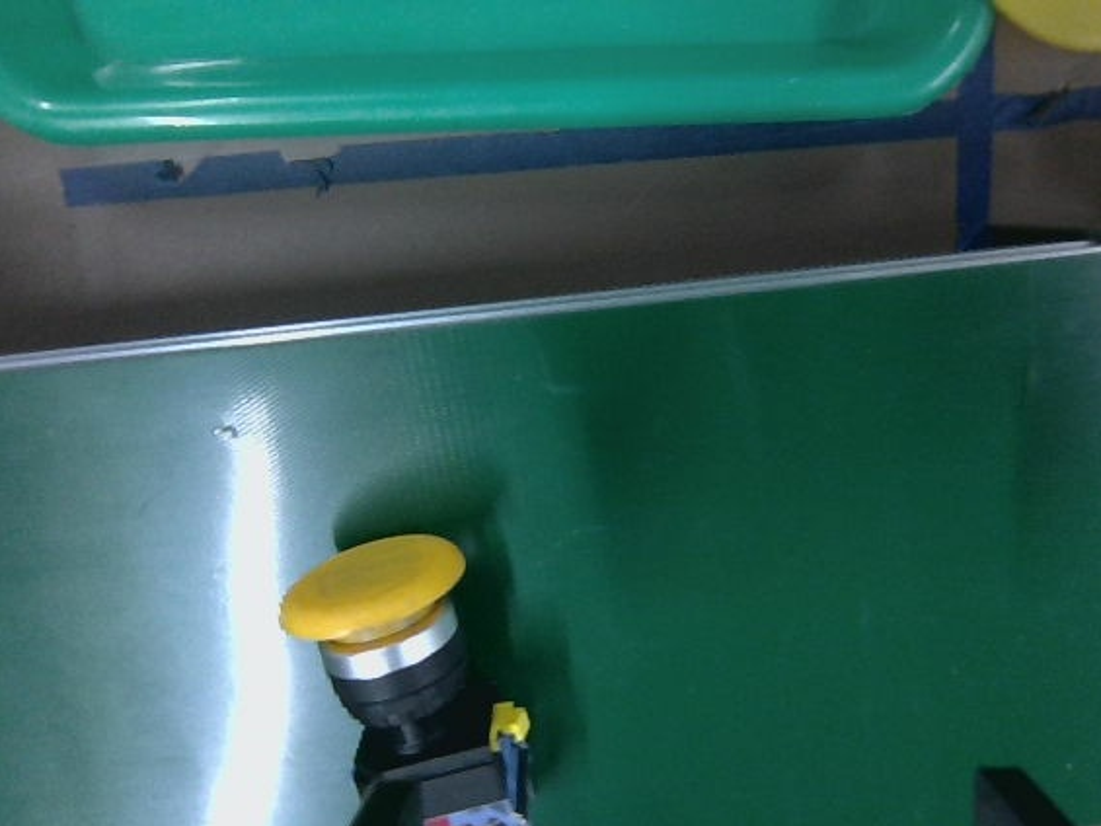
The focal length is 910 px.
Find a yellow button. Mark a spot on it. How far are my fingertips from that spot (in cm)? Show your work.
Where the fingertips would meet: pixel (692, 793), depth: about 16.0 cm
Yellow button: pixel (377, 585), depth: about 18.5 cm
Forward = object depth - fingertip depth = 18.5 - 16.0 = 2.5 cm
Right of the fingertips: about -6.2 cm
Down from the fingertips: about -3.4 cm
Straight-line distance = sqrt(forward^2 + right^2 + down^2) = sqrt(2.5^2 + (-6.2)^2 + (-3.4)^2) = 7.5 cm
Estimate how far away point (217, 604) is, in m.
0.205
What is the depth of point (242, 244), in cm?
24.7
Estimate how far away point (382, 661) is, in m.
0.184
